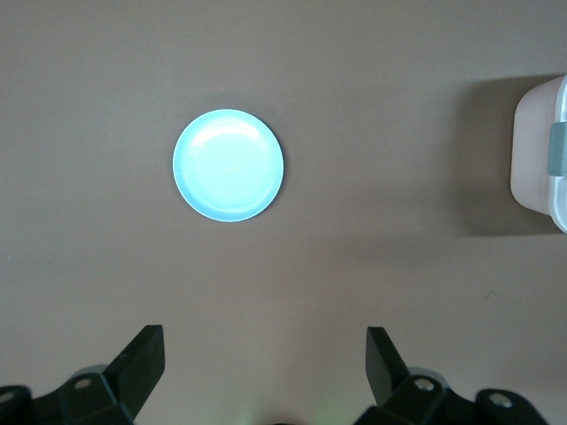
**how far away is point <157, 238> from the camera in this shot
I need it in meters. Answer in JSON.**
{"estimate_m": 0.617}

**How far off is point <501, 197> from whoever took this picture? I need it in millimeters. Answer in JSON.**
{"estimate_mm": 574}

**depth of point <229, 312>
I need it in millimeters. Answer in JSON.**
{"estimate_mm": 637}

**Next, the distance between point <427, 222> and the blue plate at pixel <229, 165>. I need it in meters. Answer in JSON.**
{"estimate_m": 0.353}

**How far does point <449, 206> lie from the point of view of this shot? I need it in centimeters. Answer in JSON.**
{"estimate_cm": 58.1}

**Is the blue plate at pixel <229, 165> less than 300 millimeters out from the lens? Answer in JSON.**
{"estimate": false}

